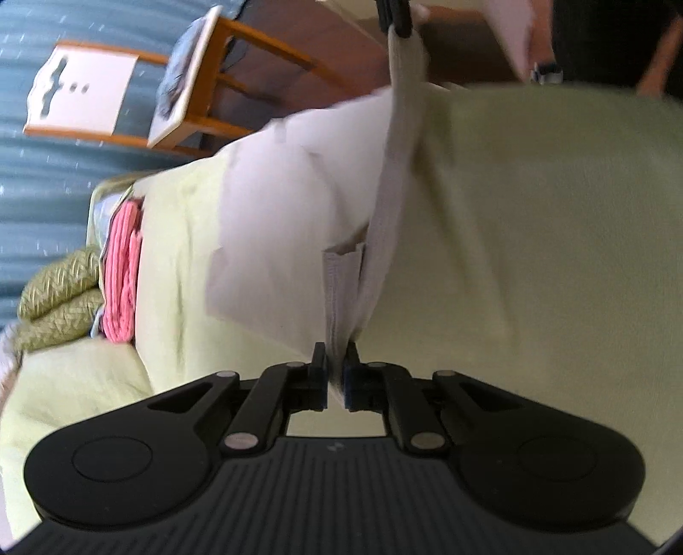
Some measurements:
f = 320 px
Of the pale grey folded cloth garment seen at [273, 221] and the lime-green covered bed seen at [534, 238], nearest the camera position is the lime-green covered bed.
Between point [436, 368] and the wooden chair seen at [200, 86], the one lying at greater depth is the wooden chair seen at [200, 86].
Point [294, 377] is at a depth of 103 mm.
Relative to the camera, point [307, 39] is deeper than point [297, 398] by 900 mm.
